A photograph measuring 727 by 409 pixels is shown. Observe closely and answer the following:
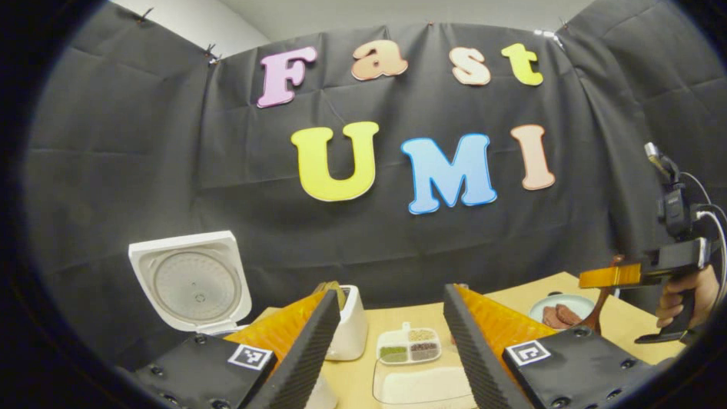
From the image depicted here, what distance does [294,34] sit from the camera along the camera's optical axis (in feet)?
6.806

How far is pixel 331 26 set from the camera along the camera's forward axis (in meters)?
1.972

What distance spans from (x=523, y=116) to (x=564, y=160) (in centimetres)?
28.2

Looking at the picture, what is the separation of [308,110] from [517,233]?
1.029 m

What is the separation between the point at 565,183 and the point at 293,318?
110.1 cm

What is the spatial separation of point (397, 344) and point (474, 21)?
3.035 meters

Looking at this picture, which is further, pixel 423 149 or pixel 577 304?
pixel 423 149

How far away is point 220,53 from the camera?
1.019 meters

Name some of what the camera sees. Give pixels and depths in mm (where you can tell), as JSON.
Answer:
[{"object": "white chopstick holder", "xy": [352, 324], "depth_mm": 552}, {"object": "white rice cooker", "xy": [189, 281], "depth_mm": 411}, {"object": "wooden spoon", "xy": [594, 316]}]

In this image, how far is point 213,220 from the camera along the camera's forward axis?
96.1 cm

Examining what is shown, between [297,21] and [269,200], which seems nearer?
[269,200]

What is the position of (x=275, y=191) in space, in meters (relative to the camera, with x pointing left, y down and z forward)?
(0.357, -0.056, 0.946)

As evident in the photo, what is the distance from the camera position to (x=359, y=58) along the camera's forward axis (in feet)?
2.987

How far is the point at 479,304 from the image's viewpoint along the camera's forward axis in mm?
115

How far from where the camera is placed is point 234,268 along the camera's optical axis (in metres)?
0.488

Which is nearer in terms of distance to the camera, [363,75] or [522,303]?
[522,303]

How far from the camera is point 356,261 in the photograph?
939 millimetres

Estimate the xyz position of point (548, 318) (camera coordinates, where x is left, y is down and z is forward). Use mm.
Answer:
(-491, 377, 462)
